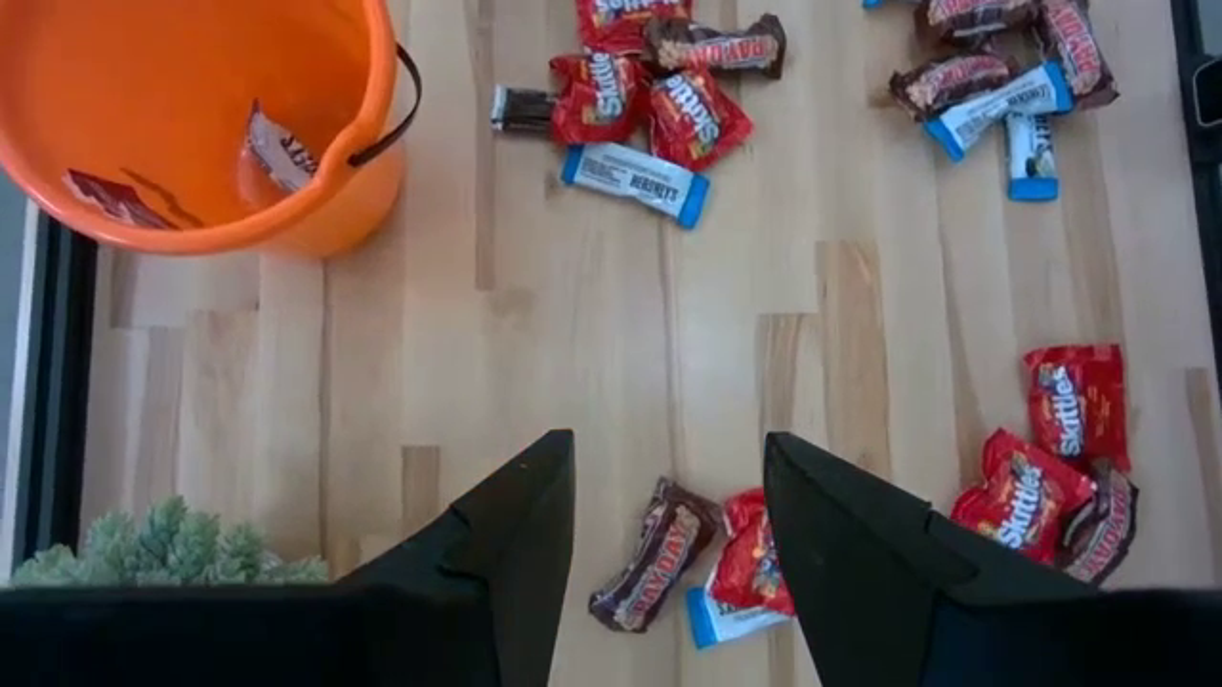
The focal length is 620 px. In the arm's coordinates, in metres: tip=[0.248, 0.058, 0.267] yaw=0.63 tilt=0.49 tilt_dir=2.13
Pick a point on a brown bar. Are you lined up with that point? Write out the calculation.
Brown bar: at (655, 554)
Where the gripper would land: (618, 445)
Gap right in the picture: about 0.021 m
Gap up in the picture: about -0.063 m
Picture right, in the arm's axes = (cos(yaw), sin(yaw)) = (cos(0.63), sin(0.63)) = (0.808, 0.589)
Picture up, in the arm's axes = (-sin(yaw), cos(yaw)) = (-0.589, 0.808)
Move = gap right * picture right + gap up * picture up = 0.021 * (0.808, 0.589) + (-0.063) * (-0.589, 0.808) = (0.054, -0.039) m
Goal = tip + move = (0.248, 0.058) + (0.054, -0.039) = (0.302, 0.019) m
Distance to move = sqrt(0.054^2 + (-0.039)^2) = 0.067 m
Lined up (within 0.02 m)? 0.067 >= 0.02, so no
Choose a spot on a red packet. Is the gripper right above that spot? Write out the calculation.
Red packet: at (753, 554)
Where the gripper would land: (618, 445)
Gap right in the picture: about 0.077 m
Gap up in the picture: about -0.062 m
Picture right, in the arm's axes = (cos(yaw), sin(yaw)) = (cos(0.63), sin(0.63)) = (0.808, 0.589)
Picture up, in the arm's axes = (-sin(yaw), cos(yaw)) = (-0.589, 0.808)
Move = gap right * picture right + gap up * picture up = 0.077 * (0.808, 0.589) + (-0.062) * (-0.589, 0.808) = (0.099, -0.005) m
Goal = tip + move = (0.248, 0.058) + (0.099, -0.005) = (0.347, 0.053) m
Distance to move = sqrt(0.099^2 + (-0.005)^2) = 0.099 m
Lined up (within 0.02 m)? 0.099 >= 0.02, so no
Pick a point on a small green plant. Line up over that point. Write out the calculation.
Small green plant: at (163, 546)
Where the gripper would land: (618, 445)
Gap right in the picture: about -0.213 m
Gap up in the picture: about -0.045 m
Picture right, in the arm's axes = (cos(yaw), sin(yaw)) = (cos(0.63), sin(0.63)) = (0.808, 0.589)
Picture up, in the arm's axes = (-sin(yaw), cos(yaw)) = (-0.589, 0.808)
Move = gap right * picture right + gap up * picture up = -0.213 * (0.808, 0.589) + (-0.045) * (-0.589, 0.808) = (-0.146, -0.162) m
Goal = tip + move = (0.248, 0.058) + (-0.146, -0.162) = (0.102, -0.104) m
Distance to move = sqrt((-0.146)^2 + (-0.162)^2) = 0.218 m
Lined up already (within 0.02 m)? 0.218 >= 0.02, so no
